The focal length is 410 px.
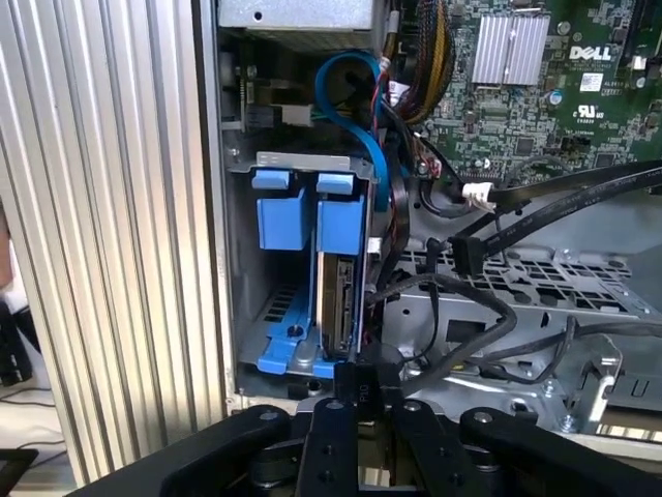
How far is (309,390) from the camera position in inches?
8.86

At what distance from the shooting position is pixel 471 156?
307 millimetres

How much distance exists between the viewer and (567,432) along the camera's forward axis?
22.4 cm

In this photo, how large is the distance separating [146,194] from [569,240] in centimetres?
37.0

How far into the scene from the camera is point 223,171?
19.3 cm

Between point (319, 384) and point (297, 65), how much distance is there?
181 mm

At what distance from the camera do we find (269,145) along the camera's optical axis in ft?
0.738

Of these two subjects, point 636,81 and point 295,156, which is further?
point 636,81

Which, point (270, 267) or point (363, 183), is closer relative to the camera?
point (363, 183)

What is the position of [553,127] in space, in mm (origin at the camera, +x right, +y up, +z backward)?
(160, 90, -292)

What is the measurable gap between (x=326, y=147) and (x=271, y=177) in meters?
0.060

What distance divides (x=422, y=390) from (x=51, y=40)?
40.1cm

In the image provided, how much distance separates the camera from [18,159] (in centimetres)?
38.1

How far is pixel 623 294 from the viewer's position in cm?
27.9

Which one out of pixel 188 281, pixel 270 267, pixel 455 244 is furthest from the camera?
pixel 188 281

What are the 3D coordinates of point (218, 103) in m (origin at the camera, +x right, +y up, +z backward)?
(-0.050, 0.067, -0.181)

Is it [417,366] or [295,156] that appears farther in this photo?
[417,366]

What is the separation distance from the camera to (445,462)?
0.083m

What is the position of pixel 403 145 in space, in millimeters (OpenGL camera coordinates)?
(42, 63, -239)

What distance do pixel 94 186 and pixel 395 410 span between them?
1.222 feet

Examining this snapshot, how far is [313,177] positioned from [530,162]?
0.594ft

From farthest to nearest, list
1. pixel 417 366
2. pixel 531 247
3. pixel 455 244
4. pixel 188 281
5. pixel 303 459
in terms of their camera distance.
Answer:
pixel 188 281, pixel 531 247, pixel 417 366, pixel 455 244, pixel 303 459

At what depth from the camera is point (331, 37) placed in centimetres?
17.8
